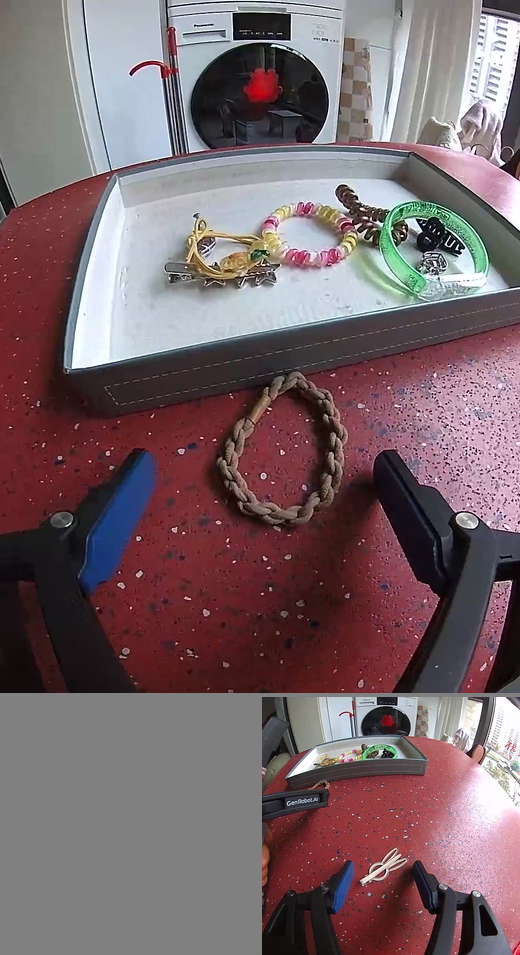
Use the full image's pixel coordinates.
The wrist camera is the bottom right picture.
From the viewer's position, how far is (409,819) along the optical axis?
16.3 cm

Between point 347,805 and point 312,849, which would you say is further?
point 347,805

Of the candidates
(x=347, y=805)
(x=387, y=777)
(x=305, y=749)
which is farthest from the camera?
(x=305, y=749)

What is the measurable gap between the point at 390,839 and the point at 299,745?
45.02 inches

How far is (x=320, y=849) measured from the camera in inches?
5.11

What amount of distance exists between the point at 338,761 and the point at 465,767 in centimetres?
36.9

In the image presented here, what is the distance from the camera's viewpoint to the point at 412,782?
0.703 ft

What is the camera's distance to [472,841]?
149 millimetres

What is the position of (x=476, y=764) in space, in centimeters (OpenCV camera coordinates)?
(33.5, -24.3, 34.4)

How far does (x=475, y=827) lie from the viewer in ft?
0.542

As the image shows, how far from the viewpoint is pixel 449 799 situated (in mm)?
196

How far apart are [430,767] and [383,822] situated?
0.204 m

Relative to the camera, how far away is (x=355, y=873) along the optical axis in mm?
118

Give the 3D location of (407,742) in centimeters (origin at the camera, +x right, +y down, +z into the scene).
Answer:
(5.1, -24.0, 28.9)

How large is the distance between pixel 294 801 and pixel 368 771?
0.504ft

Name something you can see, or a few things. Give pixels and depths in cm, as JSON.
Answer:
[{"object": "small silver rabbit hair clip", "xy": [384, 867], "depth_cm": 12.0}]

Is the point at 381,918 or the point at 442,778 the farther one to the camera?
the point at 442,778

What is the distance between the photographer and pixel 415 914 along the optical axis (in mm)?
97
